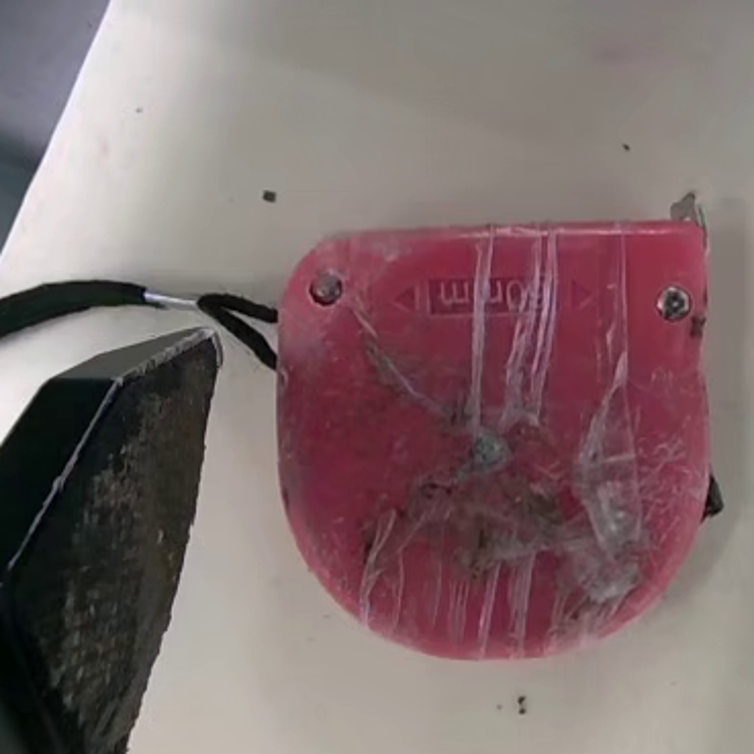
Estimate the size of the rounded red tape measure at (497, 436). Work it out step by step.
True size ≈ 5.1 cm
Edge pixels: (488, 226), (508, 659)
Size in the image = sqrt((508 - 488)^2 + (659 - 226)^2) = 433 px
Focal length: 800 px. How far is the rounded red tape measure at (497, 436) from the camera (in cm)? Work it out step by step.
Depth = focal length * true size / size in the image = 800 * 5.1 / 433 = 9.4 cm
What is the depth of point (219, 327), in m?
0.119
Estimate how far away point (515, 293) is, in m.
0.096
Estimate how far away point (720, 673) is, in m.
0.109
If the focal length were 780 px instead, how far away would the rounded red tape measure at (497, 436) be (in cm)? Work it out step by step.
Depth = focal length * true size / size in the image = 780 * 5.1 / 433 = 9.2 cm
